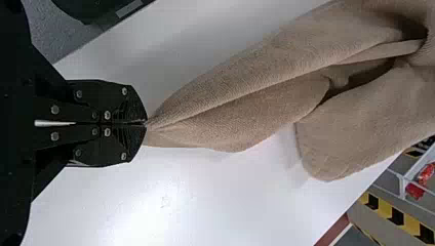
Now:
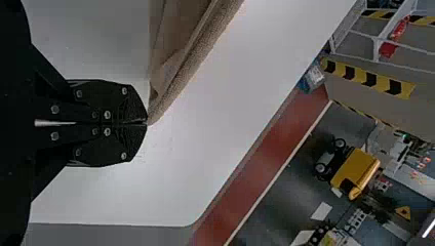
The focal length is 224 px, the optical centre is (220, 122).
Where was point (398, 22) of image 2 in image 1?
[425, 165]
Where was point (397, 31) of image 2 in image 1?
[424, 173]
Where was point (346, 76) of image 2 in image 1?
[369, 204]
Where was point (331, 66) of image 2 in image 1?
hidden
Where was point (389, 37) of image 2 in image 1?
[415, 179]
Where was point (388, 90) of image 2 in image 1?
[418, 236]
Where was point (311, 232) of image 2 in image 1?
out of view
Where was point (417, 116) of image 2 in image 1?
out of view
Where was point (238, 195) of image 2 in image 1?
out of view
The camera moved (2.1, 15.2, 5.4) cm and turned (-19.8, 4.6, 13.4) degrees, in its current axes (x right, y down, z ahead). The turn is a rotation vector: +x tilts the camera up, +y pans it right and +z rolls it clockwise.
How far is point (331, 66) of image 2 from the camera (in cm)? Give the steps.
Same point in image 1: hidden, so can't triangulate
Depth by eye ≈ 216.8 cm
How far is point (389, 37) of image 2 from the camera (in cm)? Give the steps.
Same point in image 1: (415, 179)
Lens distortion: small
With the camera's turn undone = (415, 179) rotated by (19.8, -4.6, -13.4) degrees = (385, 58)
Disparity in y = 58 - 37 = 21 px
Pixels from centre = 58 - 122 = -64 px
Depth = (focal length * move down - pixels from centre * move ahead) / disparity = (224 * 15.2 - (-64) * 5.4) / 21 = (3404.8 - (-345.6)) / 21 = 3750.4 / 21 = 178.6 cm
